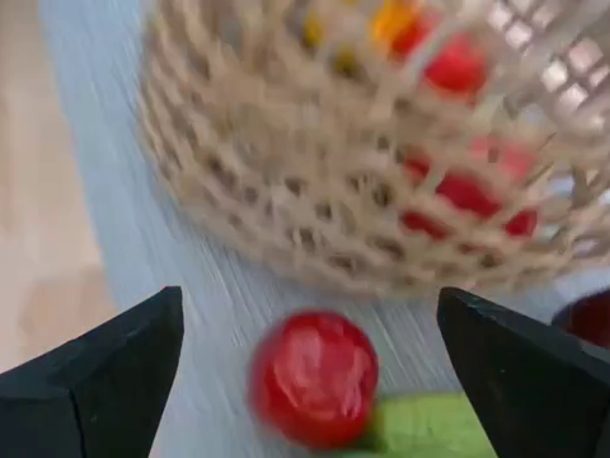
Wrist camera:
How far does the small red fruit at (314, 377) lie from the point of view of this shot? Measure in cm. About 17 cm.
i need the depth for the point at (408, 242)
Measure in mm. About 179 mm.
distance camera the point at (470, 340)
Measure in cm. About 10 cm.
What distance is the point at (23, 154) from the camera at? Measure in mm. About 253 mm.
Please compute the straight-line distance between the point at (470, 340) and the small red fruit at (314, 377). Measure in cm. About 9 cm.
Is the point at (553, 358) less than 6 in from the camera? Yes.
